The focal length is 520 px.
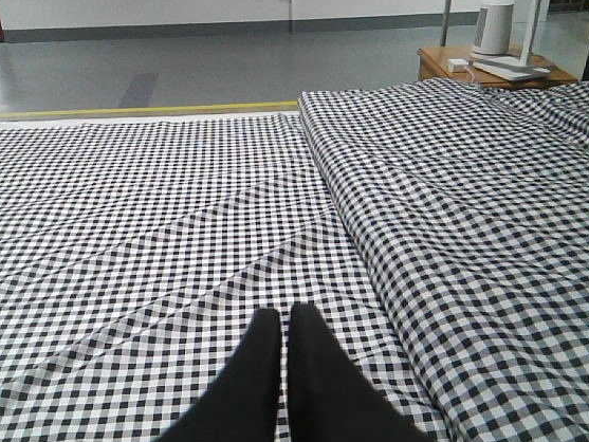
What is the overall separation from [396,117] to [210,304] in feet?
2.252

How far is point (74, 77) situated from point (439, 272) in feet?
12.371

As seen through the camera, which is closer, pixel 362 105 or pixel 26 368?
pixel 26 368

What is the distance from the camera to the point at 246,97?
10.992ft

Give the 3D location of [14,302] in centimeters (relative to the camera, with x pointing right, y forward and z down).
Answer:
(-43.5, 81.3, 12.7)

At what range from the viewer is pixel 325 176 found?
1.110 m

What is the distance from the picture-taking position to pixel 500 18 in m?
1.874

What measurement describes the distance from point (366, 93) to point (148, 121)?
2.015 ft

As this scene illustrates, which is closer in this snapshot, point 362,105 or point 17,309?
point 17,309

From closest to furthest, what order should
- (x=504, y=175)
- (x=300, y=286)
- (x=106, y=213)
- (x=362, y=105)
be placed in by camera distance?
1. (x=300, y=286)
2. (x=504, y=175)
3. (x=106, y=213)
4. (x=362, y=105)

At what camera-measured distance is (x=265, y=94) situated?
340.7cm

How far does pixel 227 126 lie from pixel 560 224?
90.7cm

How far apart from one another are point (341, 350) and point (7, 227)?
1069 millimetres

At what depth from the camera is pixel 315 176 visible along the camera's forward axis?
1160mm

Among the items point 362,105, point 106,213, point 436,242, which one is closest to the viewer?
point 436,242

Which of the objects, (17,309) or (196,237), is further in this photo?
(196,237)

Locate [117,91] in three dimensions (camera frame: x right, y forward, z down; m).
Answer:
(-1.190, 3.512, -0.876)

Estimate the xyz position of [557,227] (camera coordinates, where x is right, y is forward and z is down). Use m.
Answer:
(0.390, 0.787, 0.010)

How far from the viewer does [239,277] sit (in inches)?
33.11

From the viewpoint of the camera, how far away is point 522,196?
0.879 m

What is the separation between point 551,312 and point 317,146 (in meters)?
0.673

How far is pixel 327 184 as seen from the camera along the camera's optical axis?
3.592 ft

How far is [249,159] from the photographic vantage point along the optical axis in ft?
4.103
